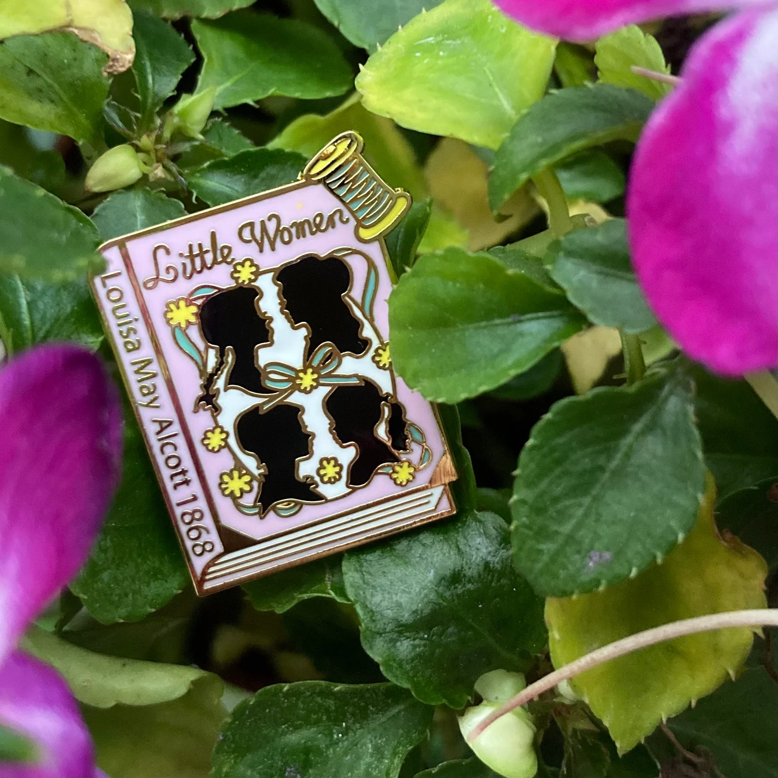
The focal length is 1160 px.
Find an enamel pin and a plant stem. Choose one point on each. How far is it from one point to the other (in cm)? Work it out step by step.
Enamel pin: at (275, 372), depth: about 10.4 cm
Plant stem: at (554, 202), depth: about 10.7 cm
Gap in the image plane: about 3.0 cm
Depth gap = 10.7 - 10.4 = 0.3 cm
Straight-line distance = sqrt(gap in the image plane^2 + depth gap^2) = sqrt(3.0^2 + 0.3^2) = 3.0 cm
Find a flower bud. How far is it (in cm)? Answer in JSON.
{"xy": [114, 169], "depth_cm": 10.6}
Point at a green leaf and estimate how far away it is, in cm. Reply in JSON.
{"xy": [655, 606], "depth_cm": 10.0}
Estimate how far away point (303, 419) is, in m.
0.105
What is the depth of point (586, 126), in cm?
9.1
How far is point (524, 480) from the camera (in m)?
0.091
